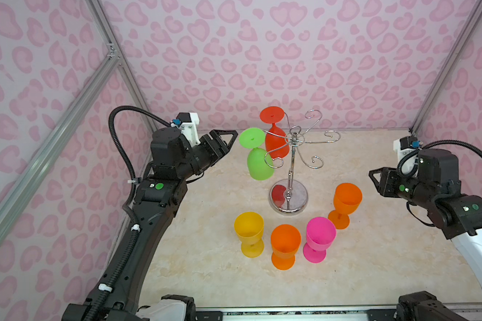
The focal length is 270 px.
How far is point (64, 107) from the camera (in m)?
0.74
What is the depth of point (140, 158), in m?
1.15
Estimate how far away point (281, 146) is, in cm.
74.3
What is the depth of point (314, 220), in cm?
78.1
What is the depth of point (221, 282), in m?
0.83
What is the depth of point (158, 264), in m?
0.86
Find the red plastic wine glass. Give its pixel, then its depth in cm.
(278, 146), 74.2 cm
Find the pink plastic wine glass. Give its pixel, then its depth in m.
(320, 232), 0.805 m
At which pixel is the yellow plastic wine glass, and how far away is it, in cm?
(249, 229), 83.2 cm
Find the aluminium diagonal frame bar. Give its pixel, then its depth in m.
(111, 58), 0.906 m
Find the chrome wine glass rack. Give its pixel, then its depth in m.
(285, 194), 1.005 m
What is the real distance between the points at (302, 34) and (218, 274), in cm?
83.8
